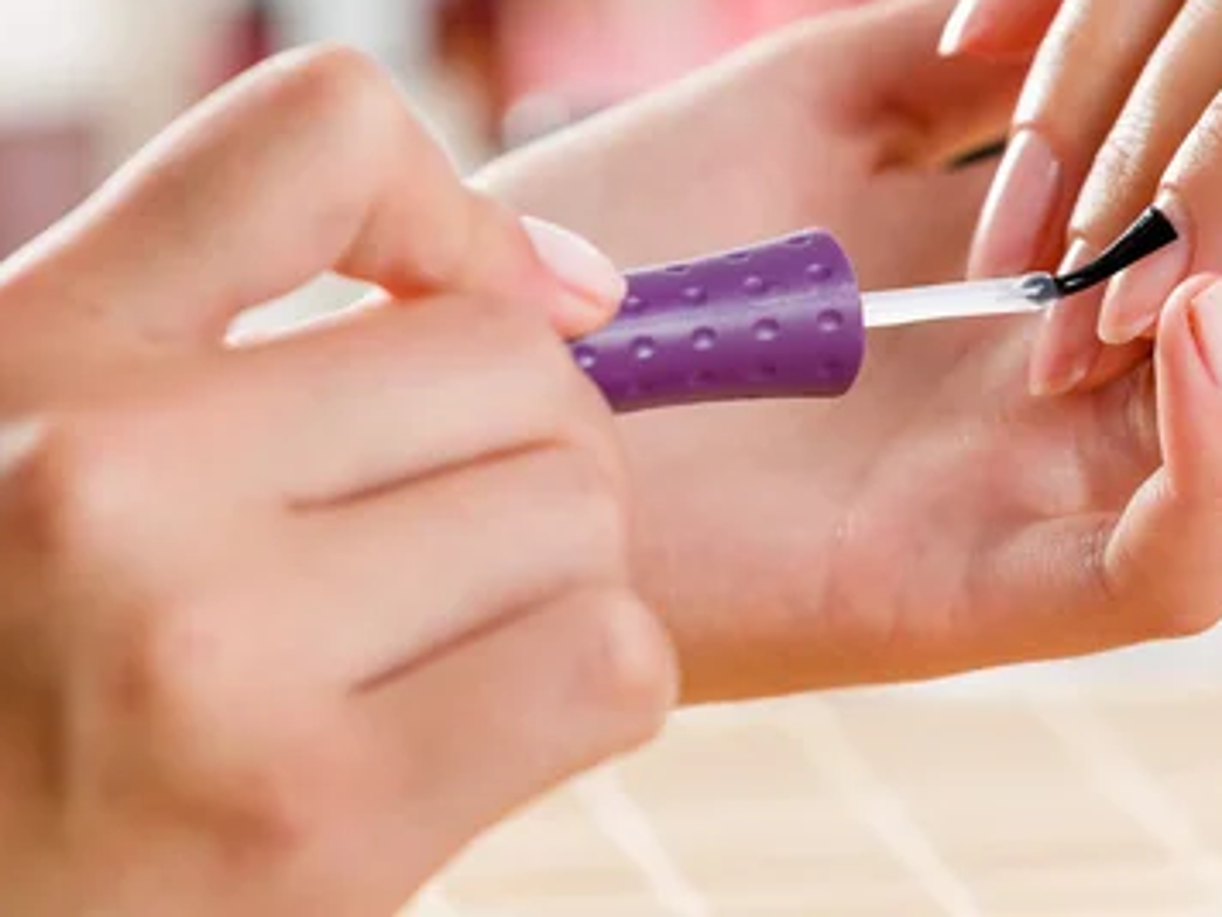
What's the actual width across the nail polish brush? Measure in millimeters. A rough figure will do. Just the number.
15
How far into the scene is the nail polish brush, counting from the camera? Measure in millimeters. A rough figure will do. Just the number.
411
